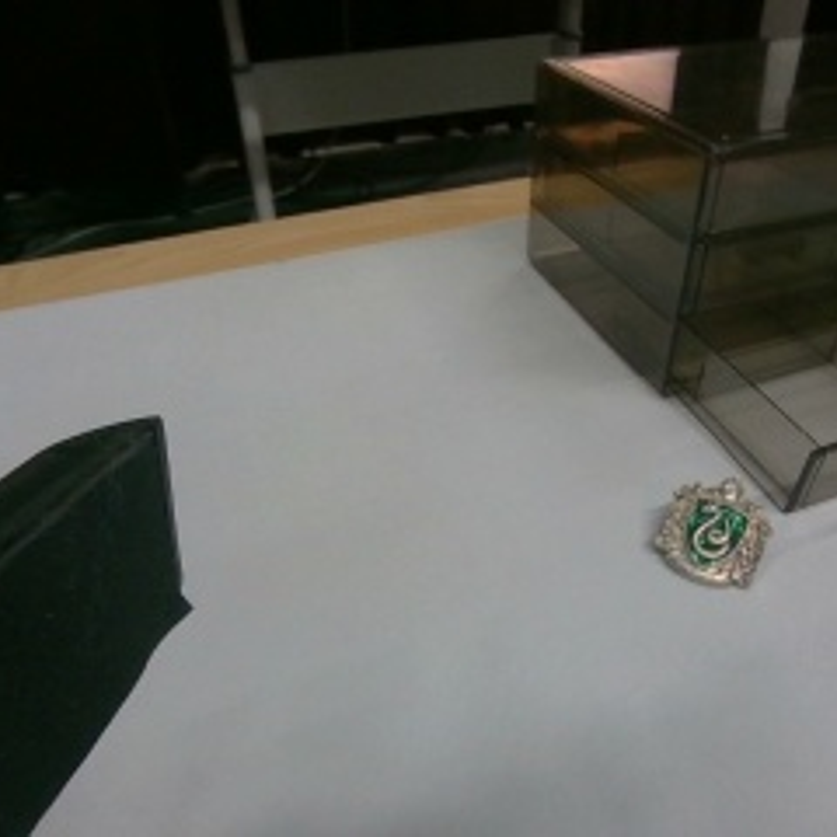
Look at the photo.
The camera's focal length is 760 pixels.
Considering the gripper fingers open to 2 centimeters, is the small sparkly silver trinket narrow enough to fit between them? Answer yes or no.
no
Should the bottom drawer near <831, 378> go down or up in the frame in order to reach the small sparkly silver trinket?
down
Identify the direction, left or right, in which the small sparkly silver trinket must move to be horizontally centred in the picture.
left
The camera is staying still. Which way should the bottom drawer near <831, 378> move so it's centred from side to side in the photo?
left
